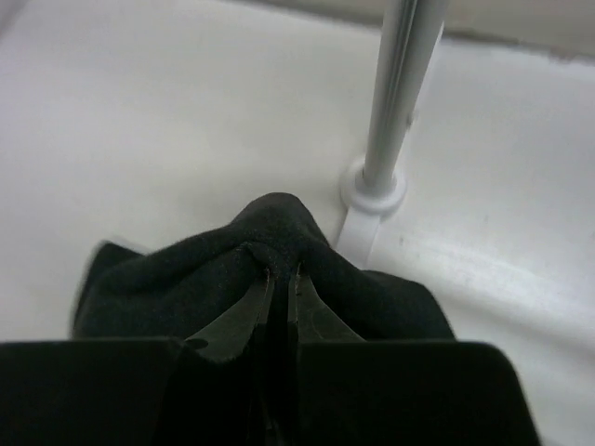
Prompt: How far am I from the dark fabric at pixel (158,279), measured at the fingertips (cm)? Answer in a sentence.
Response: The straight-line distance between the gripper tips and the dark fabric at pixel (158,279) is 7.2 centimeters.

